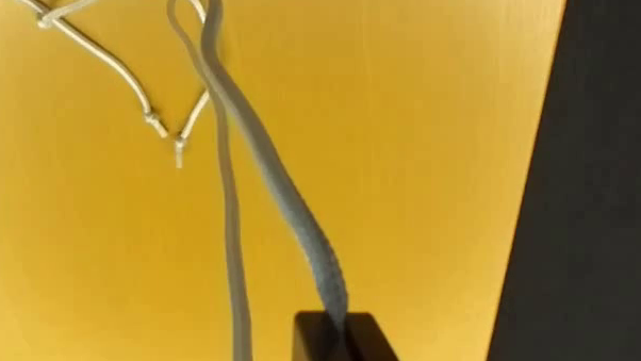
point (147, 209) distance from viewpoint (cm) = 71
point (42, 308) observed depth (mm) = 757
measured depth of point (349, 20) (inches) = 25
